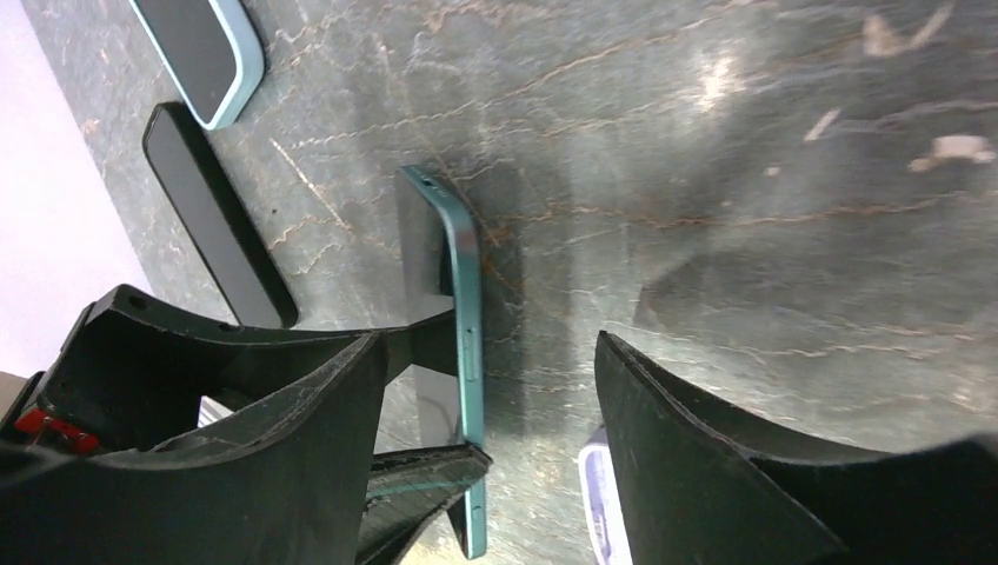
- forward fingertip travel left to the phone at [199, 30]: 155 millimetres.
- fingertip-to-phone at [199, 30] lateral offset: Left by 133 millimetres.
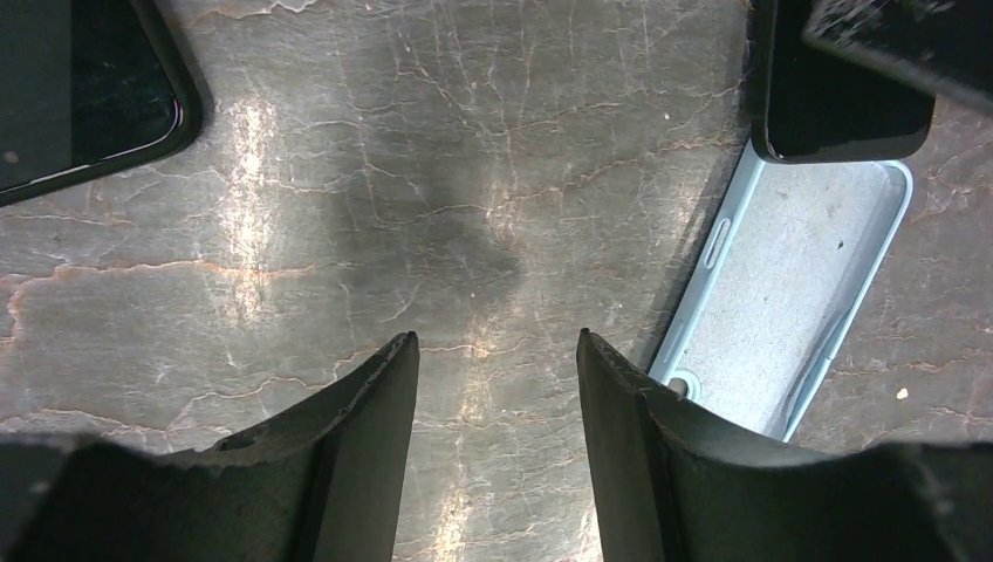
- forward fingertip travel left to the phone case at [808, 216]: 69 millimetres.
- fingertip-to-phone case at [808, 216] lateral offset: Right by 125 millimetres.
